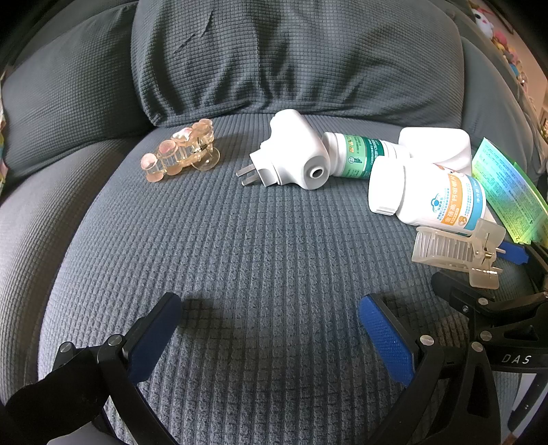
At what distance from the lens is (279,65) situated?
0.721ft

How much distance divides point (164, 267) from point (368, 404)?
0.144 metres

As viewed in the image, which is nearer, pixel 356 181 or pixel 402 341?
pixel 402 341

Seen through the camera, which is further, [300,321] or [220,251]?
[220,251]

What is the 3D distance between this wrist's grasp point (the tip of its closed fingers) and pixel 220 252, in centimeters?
4.0

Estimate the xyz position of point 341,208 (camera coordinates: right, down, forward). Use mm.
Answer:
(52, -20, 153)

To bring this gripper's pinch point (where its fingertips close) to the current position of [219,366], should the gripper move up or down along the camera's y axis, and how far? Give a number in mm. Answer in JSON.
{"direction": "down", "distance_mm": 31}

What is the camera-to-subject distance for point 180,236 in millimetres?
139

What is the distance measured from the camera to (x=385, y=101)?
0.245 metres

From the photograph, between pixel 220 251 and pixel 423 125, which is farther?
pixel 423 125

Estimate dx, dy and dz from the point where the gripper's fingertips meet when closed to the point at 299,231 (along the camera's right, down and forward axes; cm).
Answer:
(1.9, -3.7, 1.0)

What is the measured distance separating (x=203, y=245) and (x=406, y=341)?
0.126 m

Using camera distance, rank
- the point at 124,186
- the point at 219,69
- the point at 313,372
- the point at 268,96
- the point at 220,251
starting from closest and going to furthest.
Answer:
the point at 313,372 < the point at 220,251 < the point at 124,186 < the point at 219,69 < the point at 268,96

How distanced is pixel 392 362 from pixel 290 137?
140 millimetres

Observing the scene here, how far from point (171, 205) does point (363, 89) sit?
11.73 inches

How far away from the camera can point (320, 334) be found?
0.099 metres

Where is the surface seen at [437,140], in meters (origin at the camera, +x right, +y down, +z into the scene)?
(0.144, -0.082, 0.129)

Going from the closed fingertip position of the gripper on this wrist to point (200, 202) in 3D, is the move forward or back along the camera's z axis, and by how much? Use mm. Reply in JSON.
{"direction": "forward", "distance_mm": 29}

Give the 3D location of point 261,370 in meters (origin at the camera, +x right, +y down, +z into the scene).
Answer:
(-0.005, 0.066, 0.088)

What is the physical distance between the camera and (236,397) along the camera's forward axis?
0.079 m

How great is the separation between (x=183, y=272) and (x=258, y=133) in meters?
0.190

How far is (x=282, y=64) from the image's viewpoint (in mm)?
219

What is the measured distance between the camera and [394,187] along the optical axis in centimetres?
11.7

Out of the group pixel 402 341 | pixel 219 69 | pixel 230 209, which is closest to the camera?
pixel 402 341

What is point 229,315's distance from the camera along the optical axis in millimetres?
106

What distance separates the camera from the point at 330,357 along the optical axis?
0.300 ft

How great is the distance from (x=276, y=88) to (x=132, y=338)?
0.315 meters
